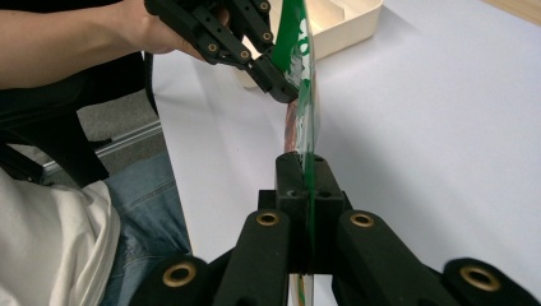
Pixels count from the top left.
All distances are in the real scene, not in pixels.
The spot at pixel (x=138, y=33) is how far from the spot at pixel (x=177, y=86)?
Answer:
That's roughly 7.5 in.
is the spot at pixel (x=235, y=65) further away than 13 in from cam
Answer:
no
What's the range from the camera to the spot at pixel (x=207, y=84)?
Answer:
Close to 16.4 in.
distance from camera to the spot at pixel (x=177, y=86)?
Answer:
Roughly 16.8 in.
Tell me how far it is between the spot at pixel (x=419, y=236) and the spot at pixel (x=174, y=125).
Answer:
About 12.5 in, straight-line.
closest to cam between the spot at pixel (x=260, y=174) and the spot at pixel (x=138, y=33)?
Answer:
The spot at pixel (x=138, y=33) is closest.
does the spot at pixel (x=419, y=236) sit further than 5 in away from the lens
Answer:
yes
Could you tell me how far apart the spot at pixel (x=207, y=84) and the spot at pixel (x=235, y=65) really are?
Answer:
Looks like 8.8 in.
